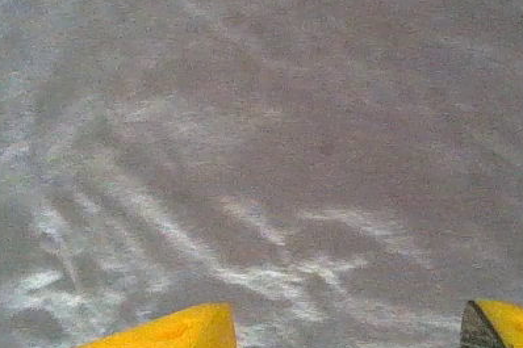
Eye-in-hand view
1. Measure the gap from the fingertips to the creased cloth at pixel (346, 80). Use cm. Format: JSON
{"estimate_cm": 10.2}
